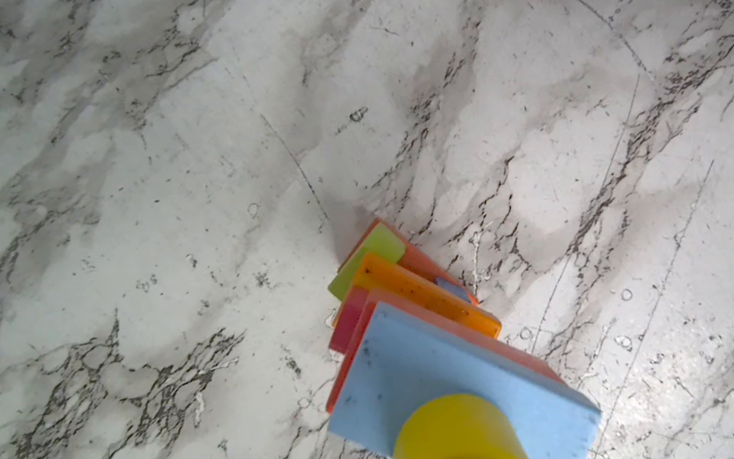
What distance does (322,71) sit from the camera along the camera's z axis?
0.836 feet

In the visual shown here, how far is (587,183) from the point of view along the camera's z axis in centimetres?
24.6

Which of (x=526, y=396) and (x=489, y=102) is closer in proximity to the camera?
(x=526, y=396)

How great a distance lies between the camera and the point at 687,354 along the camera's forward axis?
0.812ft

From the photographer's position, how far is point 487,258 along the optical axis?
0.253 m

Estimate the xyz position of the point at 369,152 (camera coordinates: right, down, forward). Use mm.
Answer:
(4, -34, 255)

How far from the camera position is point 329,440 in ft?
0.875

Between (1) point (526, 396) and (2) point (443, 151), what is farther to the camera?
(2) point (443, 151)

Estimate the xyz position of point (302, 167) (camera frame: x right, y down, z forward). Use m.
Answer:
(-0.027, -0.027, 0.259)

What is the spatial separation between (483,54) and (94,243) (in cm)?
19.8

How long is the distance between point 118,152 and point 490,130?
0.172 m

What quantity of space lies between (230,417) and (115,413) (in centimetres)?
5.3

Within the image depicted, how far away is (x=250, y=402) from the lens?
26.9 centimetres

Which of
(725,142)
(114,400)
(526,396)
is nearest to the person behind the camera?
(526,396)

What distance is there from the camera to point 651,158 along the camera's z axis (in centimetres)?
24.3

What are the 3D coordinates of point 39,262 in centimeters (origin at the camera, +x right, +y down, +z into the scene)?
(-14.6, 1.4, 27.3)

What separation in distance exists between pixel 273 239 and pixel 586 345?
6.25 inches

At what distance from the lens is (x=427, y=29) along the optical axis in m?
0.249

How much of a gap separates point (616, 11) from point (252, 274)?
20.9cm

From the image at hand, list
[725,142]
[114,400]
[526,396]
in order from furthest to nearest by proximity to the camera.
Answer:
[114,400], [725,142], [526,396]

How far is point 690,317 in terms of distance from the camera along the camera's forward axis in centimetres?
24.6

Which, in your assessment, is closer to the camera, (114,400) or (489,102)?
(489,102)

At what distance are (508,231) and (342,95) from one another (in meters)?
0.098
